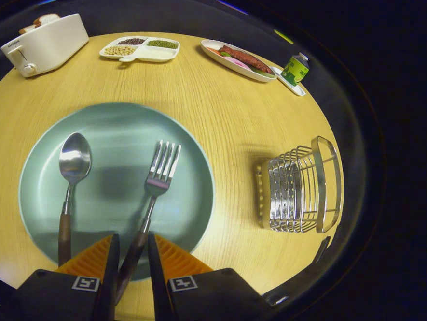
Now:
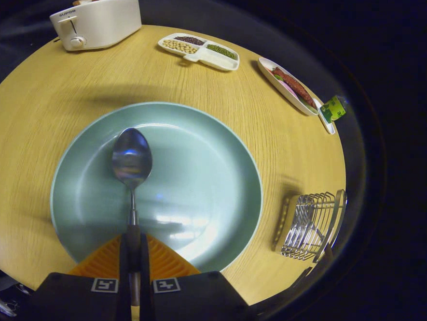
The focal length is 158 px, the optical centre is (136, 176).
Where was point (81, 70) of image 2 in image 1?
[37, 94]
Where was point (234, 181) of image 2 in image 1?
[183, 160]
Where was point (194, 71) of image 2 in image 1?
[133, 70]
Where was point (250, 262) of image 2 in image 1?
[235, 244]
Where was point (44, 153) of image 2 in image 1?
[16, 171]
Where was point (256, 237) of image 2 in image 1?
[231, 215]
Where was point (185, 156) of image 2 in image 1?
[126, 148]
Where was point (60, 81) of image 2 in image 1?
[21, 107]
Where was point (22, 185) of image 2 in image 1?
[4, 202]
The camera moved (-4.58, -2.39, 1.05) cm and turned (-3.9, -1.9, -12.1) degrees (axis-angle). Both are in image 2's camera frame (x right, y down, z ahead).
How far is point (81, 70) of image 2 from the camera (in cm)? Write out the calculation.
Match in image 1: (37, 94)
Lens distortion: too large to triangulate
Depth by eye ≈ 19.9 cm
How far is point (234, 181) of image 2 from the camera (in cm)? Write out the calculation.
Match in image 1: (183, 160)
Lens distortion: too large to triangulate
Depth by eye ≈ 14.3 cm
